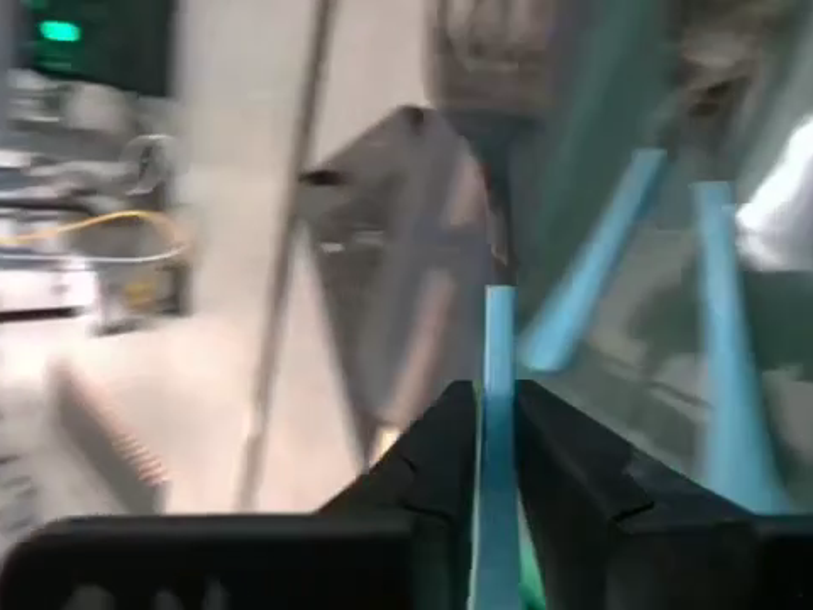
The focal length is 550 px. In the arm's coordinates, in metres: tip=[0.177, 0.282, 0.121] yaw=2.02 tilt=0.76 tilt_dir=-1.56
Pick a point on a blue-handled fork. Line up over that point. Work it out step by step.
Blue-handled fork: at (498, 339)
Going straight down, the gripper lands at: (686, 349)
Error right in the picture ≈ 0.001 m
Error up in the picture ≈ 0.013 m
Picture right, in the arm's axes = (cos(yaw), sin(yaw)) = (cos(2.02), sin(2.02)) = (-0.434, 0.901)
Picture up, in the arm's axes = (-sin(yaw), cos(yaw)) = (-0.901, -0.434)
Move = error right · picture right + error up · picture up = 0.001 · (-0.434, 0.901) + 0.013 · (-0.901, -0.434) = (-0.012, -0.005) m
New position = tip + move = (0.177, 0.282) + (-0.012, -0.005) = (0.165, 0.277) m
Distance to move = √((-0.012)² + (-0.005)²) = 0.013 m
Lined up to begin with (within 0.02 m)? 0.013 < 0.02, so yes
